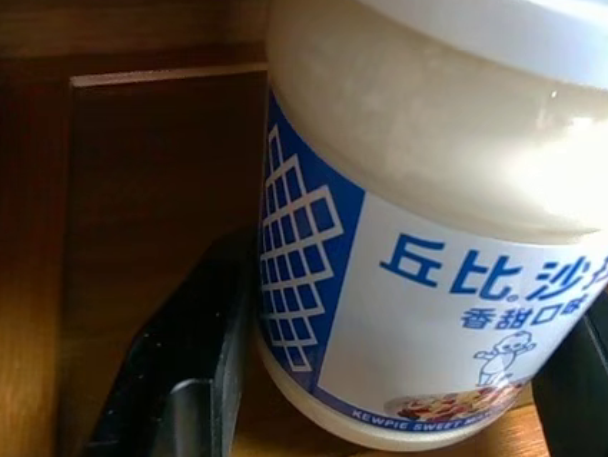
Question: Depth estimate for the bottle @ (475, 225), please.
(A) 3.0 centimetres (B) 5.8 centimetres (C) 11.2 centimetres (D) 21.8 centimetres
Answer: B

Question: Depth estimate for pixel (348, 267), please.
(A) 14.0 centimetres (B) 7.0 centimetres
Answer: B

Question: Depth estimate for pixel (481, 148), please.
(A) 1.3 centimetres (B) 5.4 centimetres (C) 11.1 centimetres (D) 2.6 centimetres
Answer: B

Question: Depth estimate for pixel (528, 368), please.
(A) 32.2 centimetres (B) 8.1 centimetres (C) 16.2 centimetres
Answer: B

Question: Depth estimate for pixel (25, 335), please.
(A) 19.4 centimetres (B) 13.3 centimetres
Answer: B

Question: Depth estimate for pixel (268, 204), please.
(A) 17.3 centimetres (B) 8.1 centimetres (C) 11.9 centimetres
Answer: B

